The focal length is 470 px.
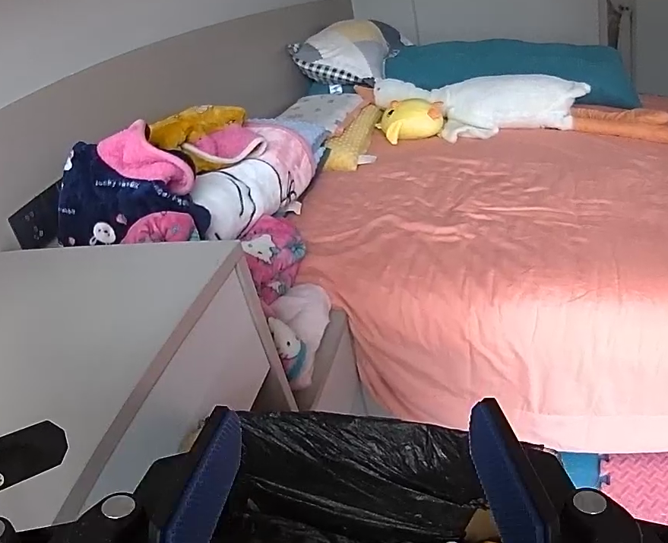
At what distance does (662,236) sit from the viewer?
0.823 metres

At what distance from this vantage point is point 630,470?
847 mm

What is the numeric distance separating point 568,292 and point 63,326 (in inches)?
30.72

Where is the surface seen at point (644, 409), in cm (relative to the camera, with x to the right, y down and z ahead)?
(63.5, 27.6, 77.2)

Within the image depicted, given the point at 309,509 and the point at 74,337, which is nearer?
the point at 74,337

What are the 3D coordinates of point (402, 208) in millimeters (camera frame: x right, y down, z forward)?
(159, -147, 1078)

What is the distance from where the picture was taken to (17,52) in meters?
0.629

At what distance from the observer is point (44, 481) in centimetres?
26.3

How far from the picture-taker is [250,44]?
57.41 inches

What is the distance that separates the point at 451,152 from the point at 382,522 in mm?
1132

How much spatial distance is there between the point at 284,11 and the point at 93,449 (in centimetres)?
183.5

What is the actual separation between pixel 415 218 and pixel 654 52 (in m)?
3.588

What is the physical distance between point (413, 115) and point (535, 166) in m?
0.436

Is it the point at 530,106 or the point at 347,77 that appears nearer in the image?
the point at 530,106

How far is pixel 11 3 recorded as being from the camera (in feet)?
1.921

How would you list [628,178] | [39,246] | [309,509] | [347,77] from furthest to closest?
[347,77] > [628,178] > [39,246] > [309,509]

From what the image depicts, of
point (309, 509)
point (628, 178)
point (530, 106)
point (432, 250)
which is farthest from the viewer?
point (530, 106)

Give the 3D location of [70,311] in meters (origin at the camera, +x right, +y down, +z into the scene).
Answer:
(-0.283, 0.039, 0.442)

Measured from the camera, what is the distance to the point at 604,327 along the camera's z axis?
73.7cm

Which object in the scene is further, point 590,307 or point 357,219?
point 357,219

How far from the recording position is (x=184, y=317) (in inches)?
15.74

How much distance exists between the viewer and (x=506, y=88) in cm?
140.0

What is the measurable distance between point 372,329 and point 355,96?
109.8 cm
